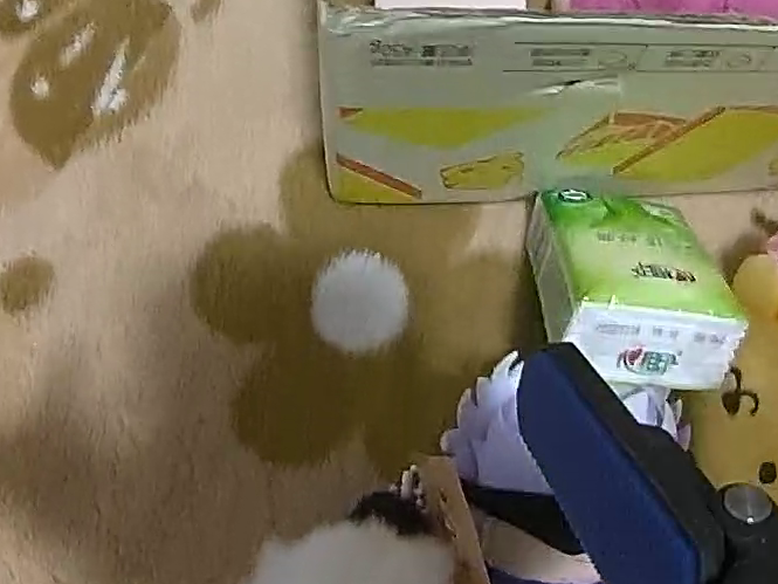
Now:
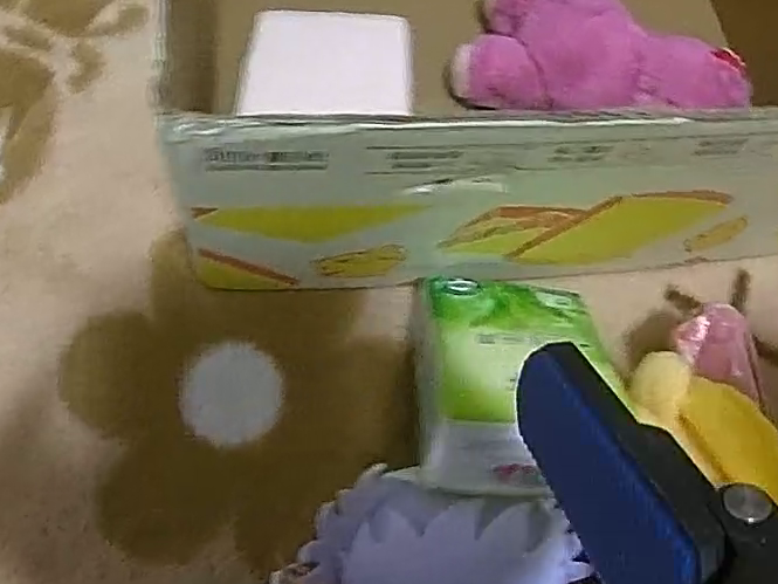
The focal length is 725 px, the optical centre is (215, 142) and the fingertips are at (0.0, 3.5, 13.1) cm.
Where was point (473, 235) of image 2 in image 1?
[588, 144]
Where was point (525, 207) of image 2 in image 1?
[638, 114]
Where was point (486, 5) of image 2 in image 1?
out of view
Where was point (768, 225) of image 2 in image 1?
out of view
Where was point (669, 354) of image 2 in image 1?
[766, 257]
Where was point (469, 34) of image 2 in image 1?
out of view
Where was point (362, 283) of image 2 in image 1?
[479, 197]
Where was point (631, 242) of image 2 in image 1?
[724, 162]
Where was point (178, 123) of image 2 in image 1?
[344, 15]
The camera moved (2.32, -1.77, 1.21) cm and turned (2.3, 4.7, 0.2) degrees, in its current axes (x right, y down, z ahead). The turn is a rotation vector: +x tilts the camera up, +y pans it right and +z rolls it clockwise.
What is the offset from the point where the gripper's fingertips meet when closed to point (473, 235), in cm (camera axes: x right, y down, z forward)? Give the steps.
In image 1: (588, 144)
Lens distortion: too large to triangulate
Depth by eye ≈ 19.4 cm
Right of the camera ≈ 7.3 cm
Down from the camera ≈ 2.6 cm
From the fingertips = (right, down, depth) - fingertips = (7.3, 2.6, 19.4) - (0.0, 3.5, 13.1) = (7.3, -0.9, 6.3) cm
Between the fingers? no
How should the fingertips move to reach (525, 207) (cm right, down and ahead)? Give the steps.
In image 1: (638, 114)
Lens distortion: too large to triangulate
Depth by eye ≈ 17.7 cm
Right of the camera ≈ 8.1 cm
Down from the camera ≈ 1.7 cm
From the fingertips = (right, down, depth) - fingertips = (8.1, 1.7, 17.7) - (0.0, 3.5, 13.1) = (8.1, -1.8, 4.6) cm
Between the fingers? no
